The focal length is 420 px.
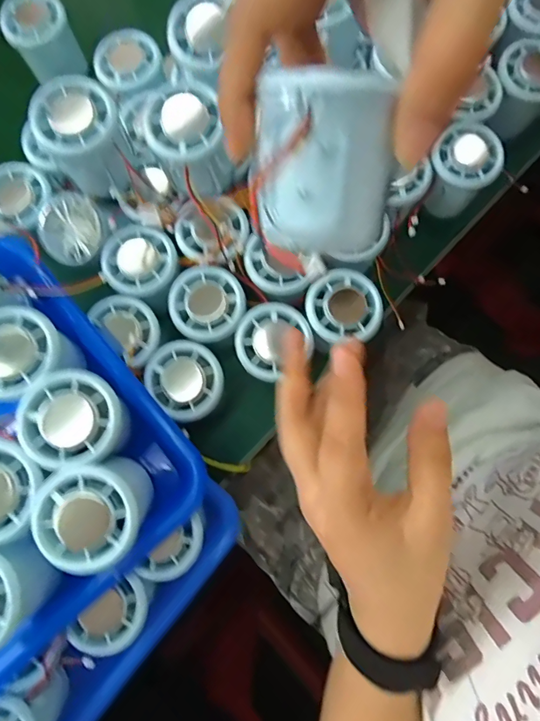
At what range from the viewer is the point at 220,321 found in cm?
31.6

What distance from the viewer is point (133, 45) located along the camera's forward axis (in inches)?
14.32

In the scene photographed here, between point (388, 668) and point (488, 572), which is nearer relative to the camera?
point (388, 668)

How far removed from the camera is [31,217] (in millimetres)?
334

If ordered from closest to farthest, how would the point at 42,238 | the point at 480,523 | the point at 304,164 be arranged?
the point at 304,164 → the point at 480,523 → the point at 42,238

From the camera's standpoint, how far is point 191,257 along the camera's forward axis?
327 millimetres

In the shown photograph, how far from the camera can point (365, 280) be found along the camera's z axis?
0.319 m

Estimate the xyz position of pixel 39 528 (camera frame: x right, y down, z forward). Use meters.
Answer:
(-0.126, 0.091, 0.227)

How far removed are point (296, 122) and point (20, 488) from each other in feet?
0.770

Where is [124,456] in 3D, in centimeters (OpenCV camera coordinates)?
(-9.9, 6.5, 28.5)

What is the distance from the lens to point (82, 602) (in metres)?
0.278

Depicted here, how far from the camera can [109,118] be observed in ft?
0.928

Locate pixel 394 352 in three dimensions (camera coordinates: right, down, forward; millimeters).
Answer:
(160, -11, 537)

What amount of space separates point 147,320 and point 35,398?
9.9 centimetres

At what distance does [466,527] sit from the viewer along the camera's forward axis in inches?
11.97

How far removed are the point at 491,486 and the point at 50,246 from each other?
389mm

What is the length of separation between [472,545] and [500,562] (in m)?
0.029

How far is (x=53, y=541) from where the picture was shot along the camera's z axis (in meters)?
0.228

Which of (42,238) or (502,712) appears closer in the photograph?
(502,712)

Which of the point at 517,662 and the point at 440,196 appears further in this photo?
the point at 440,196

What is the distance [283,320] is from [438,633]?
0.224 m

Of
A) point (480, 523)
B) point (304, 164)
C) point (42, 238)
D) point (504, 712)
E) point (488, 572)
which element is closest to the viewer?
point (304, 164)

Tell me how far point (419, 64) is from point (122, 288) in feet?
0.824
